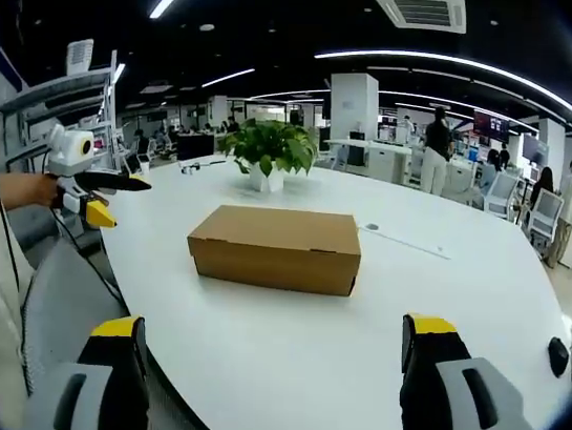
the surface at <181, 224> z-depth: 0.61 m
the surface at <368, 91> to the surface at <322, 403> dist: 6.13 m
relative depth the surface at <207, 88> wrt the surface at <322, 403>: 5.39 m
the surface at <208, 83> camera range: 5.32 m
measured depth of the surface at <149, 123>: 5.33 m
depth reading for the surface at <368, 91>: 4.82 m
